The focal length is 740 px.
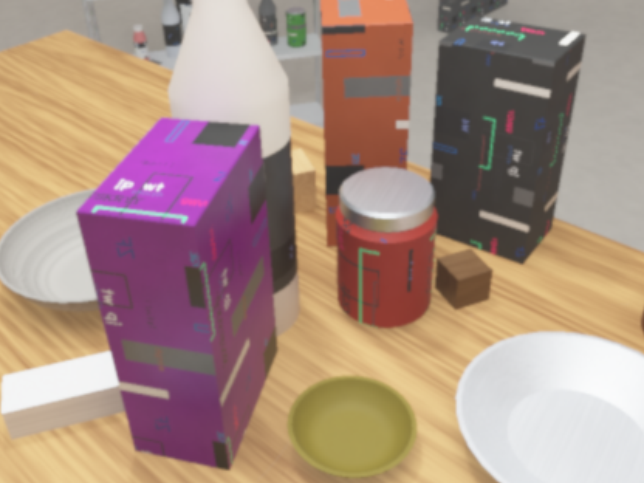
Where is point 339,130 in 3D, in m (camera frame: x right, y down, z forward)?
(0.013, -0.085, 0.568)

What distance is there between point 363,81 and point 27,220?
306 mm

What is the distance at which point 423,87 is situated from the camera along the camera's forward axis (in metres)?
2.848

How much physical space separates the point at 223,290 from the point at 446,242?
287 mm

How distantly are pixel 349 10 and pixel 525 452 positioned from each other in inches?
12.84

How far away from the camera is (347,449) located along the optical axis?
0.457 meters

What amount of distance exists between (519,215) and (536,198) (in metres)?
0.018

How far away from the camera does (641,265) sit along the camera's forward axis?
0.604 metres

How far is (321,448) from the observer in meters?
0.458

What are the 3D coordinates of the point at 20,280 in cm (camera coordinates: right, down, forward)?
(-23.9, 3.1, 57.4)

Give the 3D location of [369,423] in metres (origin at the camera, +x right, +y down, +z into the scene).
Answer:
(0.029, 0.114, 0.473)

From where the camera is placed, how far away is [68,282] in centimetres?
59.4

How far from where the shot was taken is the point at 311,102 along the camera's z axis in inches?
107.52

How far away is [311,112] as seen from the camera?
105.01 inches

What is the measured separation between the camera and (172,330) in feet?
1.275

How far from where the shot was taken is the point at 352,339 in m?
0.540
